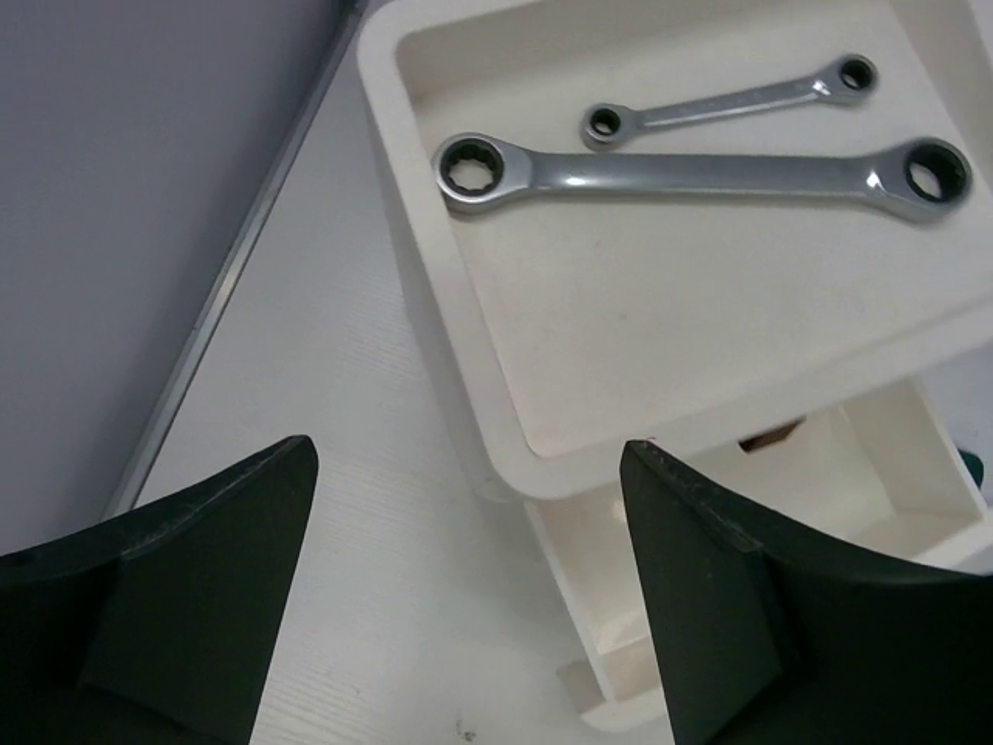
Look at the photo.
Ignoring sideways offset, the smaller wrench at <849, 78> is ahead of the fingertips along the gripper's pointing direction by 0.200 m.
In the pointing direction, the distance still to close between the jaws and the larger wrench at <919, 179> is 0.154 m.
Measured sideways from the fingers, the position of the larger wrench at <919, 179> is 0.192 m right.
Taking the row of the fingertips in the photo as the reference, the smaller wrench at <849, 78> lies above it.
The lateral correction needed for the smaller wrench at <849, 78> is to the right.
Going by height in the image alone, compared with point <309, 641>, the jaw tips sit higher.
